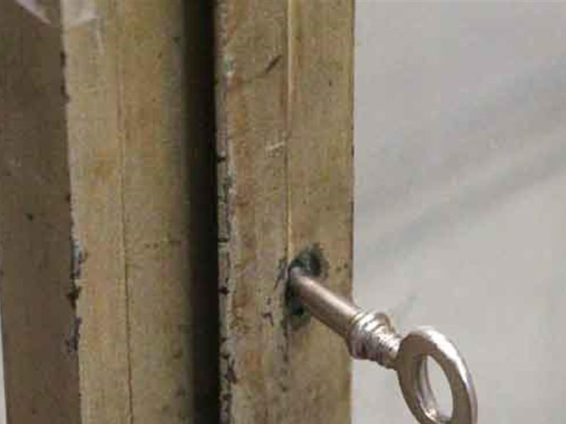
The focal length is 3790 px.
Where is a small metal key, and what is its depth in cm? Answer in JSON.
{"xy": [392, 350], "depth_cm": 50.0}
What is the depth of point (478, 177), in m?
0.593
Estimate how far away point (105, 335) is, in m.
0.489
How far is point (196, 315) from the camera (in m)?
0.503
